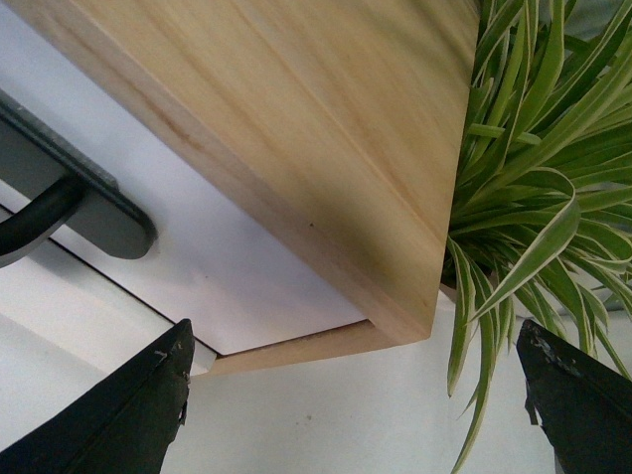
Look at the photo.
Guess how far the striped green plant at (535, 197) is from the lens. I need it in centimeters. approx. 23.4 cm
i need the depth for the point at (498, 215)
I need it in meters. approx. 0.254 m
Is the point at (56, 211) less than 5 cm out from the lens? no
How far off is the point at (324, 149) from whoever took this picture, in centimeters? approx. 10.0 cm
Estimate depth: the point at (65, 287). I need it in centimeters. approx. 14.9 cm
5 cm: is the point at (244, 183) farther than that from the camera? yes
